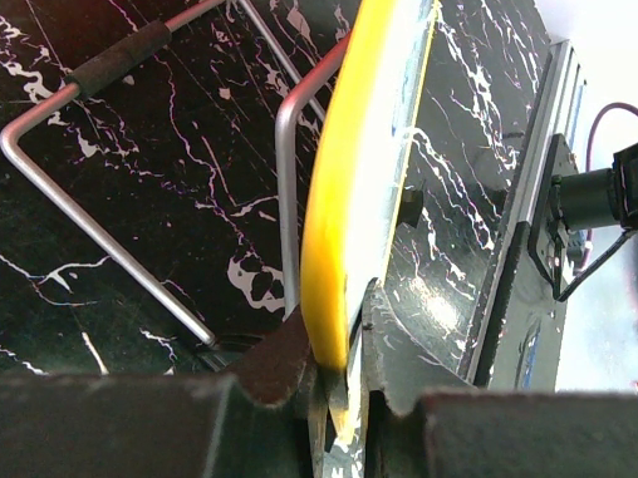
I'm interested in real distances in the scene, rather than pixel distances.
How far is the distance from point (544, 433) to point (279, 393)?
0.051 metres

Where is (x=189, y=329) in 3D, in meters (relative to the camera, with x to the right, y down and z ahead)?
(-0.056, 0.039, 0.215)

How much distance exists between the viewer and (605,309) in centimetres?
63.8

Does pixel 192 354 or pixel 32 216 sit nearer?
pixel 32 216

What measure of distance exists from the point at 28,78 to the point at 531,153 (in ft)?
1.612

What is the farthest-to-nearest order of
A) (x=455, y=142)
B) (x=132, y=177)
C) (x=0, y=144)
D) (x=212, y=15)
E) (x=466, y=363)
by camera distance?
(x=455, y=142) > (x=466, y=363) > (x=212, y=15) > (x=132, y=177) > (x=0, y=144)

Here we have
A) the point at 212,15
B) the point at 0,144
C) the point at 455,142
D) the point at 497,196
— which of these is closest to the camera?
the point at 0,144

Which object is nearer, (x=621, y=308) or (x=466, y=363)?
(x=466, y=363)

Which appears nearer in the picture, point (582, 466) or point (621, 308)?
point (582, 466)

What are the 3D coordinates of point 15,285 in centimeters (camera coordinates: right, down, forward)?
(-10.4, 1.6, 17.3)

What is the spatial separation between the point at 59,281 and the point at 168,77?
10.2 centimetres

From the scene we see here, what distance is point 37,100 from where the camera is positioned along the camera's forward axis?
18.5 centimetres

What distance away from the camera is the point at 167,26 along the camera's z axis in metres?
0.224

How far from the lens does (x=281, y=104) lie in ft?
0.878

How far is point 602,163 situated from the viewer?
0.736 metres

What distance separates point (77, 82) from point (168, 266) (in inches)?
3.19

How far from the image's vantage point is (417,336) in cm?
33.2

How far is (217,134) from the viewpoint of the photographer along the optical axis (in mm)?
240

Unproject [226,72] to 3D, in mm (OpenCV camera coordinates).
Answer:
(-46, -84, 248)

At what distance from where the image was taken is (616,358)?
2.118 feet

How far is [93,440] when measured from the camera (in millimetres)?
32

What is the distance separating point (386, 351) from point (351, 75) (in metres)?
0.055

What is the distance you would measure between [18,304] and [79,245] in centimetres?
2.9
